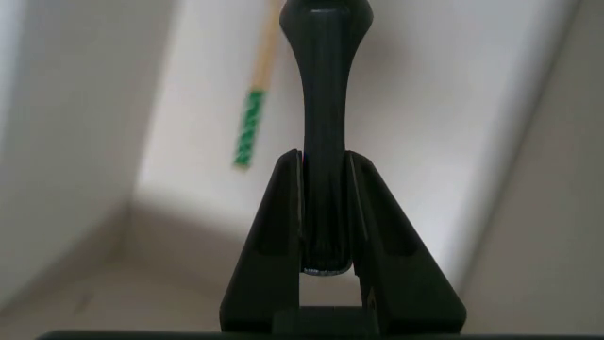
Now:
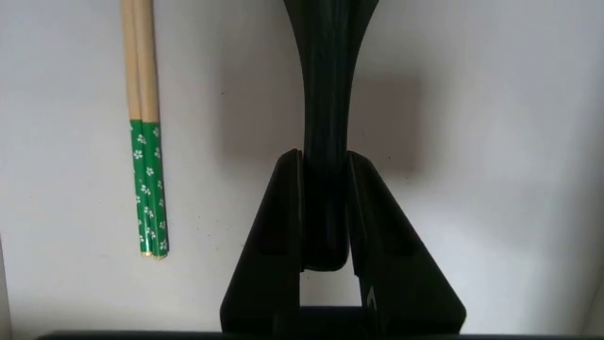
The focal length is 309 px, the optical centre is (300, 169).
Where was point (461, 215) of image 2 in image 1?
[421, 182]
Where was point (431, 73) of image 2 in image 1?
[416, 95]
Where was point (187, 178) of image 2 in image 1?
[265, 128]
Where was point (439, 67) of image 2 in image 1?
[420, 93]
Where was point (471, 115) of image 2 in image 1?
[434, 123]
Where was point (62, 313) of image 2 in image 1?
[163, 199]
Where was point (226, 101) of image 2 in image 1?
[299, 88]
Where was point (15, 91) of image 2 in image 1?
[180, 58]
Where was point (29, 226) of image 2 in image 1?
[161, 138]
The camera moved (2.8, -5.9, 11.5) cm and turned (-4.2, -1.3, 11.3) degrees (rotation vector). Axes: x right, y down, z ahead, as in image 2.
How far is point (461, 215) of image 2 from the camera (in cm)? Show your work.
Match in image 1: (421, 182)
Lens distortion: small
Without the rotation = (421, 182) rotated by (4.2, 1.3, -11.3) degrees = (427, 135)
Shift in y = 135 − 215 = -80 px
Pixels from centre = 135 − 169 = -34 px
Depth = (focal length × move down − pixels from centre × move ahead) / shift = (309 × (-5.9) − (-34) × 11.5) / (-80) = (-1823.1 − (-391)) / (-80) = -1432.1 / (-80) = 17.9 cm
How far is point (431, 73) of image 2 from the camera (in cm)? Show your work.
Match in image 1: (416, 95)
Lens distortion: small
Without the rotation = (416, 95) rotated by (4.2, 1.3, -11.3) degrees = (407, 47)
Shift in y = 47 − 73 = -26 px
Pixels from centre = 47 − 169 = -122 px
Depth = (focal length × move down − pixels from centre × move ahead) / shift = (309 × (-5.9) − (-122) × 11.5) / (-26) = (-1823.1 − (-1403)) / (-26) = -420.1 / (-26) = 16.2 cm
